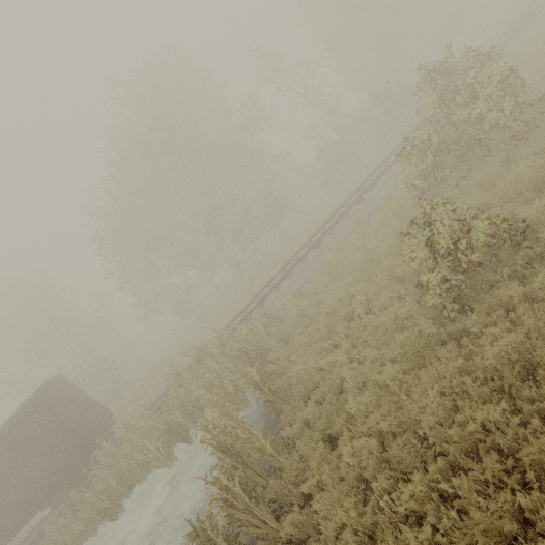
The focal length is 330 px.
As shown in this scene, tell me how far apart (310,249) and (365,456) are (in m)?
12.1

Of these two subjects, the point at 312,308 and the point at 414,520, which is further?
the point at 312,308

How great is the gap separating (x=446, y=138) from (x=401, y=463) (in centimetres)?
1023

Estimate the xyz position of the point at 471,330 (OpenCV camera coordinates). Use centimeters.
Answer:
(380, 110, 631)

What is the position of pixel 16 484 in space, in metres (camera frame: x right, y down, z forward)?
(-11.55, 9.54, 14.82)

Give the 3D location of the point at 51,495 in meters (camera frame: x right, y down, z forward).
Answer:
(-10.20, 10.29, 15.17)

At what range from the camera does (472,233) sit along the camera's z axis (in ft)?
21.1

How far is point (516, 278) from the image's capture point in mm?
6577

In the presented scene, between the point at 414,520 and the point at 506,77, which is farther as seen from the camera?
the point at 506,77

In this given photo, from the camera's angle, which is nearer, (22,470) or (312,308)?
(312,308)

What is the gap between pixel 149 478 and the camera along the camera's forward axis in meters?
13.6

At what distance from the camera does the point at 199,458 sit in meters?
11.6

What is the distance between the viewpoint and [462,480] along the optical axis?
4417 mm

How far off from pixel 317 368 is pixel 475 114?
885cm

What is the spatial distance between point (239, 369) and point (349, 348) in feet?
18.1

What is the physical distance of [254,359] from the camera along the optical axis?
12118mm

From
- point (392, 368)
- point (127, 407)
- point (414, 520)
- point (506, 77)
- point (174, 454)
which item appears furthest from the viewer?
point (127, 407)

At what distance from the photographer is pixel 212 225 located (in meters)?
23.7

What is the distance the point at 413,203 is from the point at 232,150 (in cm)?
1803

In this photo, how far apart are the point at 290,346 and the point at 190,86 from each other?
28.1m

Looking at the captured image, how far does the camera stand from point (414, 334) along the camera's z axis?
22.2 ft

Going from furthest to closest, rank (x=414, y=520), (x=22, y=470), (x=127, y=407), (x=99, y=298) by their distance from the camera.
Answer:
(x=99, y=298), (x=127, y=407), (x=22, y=470), (x=414, y=520)
